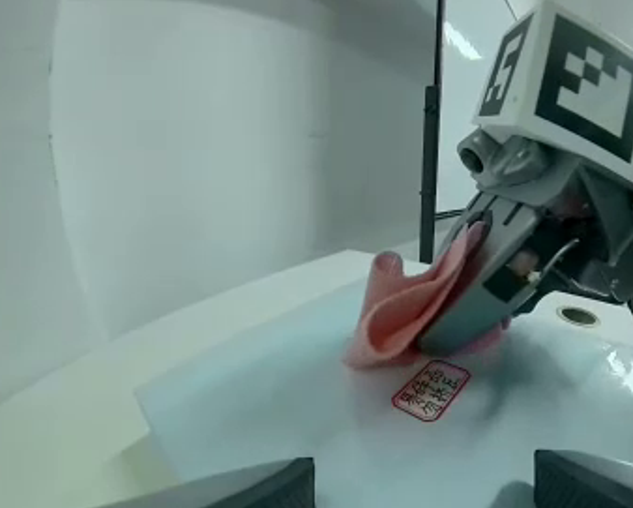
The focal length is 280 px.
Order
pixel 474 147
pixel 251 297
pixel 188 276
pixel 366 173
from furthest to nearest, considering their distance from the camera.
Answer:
pixel 366 173
pixel 188 276
pixel 251 297
pixel 474 147

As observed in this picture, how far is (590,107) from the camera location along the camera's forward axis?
0.076 meters

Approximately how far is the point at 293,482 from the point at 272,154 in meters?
0.765

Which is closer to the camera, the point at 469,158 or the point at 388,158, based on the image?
the point at 469,158

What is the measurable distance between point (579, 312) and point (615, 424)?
347 mm

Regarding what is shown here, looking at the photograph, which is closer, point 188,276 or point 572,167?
point 572,167

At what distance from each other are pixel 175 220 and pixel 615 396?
0.719 m

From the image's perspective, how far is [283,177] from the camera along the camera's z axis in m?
0.781

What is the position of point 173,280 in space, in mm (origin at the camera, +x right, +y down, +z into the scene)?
(-309, 45, 630)

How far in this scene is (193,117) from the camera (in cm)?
62.0

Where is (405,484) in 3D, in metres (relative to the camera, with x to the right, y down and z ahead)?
(0.026, 0.081, 0.075)

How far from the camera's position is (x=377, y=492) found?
7.6cm

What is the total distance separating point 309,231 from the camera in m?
0.848

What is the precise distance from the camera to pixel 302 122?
2.607 feet

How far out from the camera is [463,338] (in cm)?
13.5

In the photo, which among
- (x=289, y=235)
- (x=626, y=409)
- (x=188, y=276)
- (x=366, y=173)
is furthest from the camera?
(x=366, y=173)

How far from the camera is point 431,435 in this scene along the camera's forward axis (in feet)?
0.292

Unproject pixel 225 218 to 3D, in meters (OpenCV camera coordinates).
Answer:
(-0.210, -0.084, 0.699)

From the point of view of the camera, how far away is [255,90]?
2.294 ft

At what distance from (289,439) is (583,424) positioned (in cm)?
13.0

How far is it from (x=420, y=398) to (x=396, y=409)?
0.041 ft

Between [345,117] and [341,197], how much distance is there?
248mm

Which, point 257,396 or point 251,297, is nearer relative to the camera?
point 257,396
